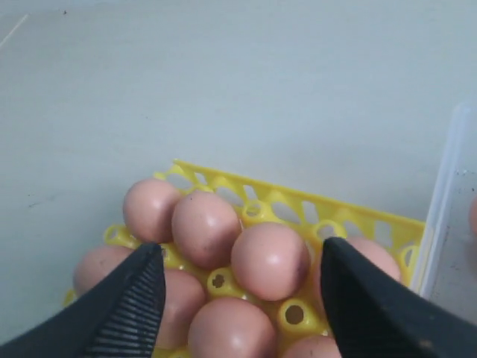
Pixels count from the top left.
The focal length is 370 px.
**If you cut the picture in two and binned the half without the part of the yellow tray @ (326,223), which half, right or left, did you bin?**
left

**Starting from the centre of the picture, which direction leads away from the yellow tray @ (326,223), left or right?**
left

